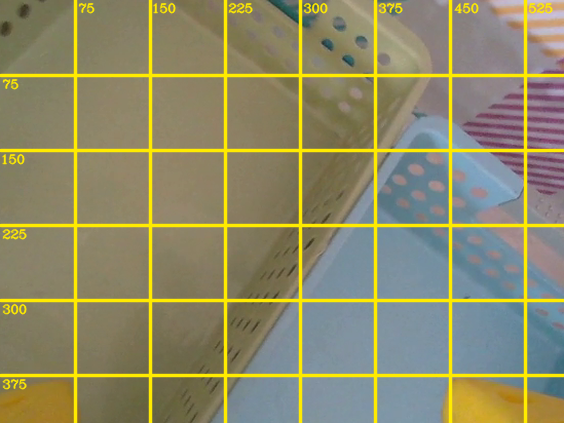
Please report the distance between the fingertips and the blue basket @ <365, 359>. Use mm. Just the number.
173
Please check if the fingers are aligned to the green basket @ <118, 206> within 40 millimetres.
No
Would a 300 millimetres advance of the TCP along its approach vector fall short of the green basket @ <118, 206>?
No
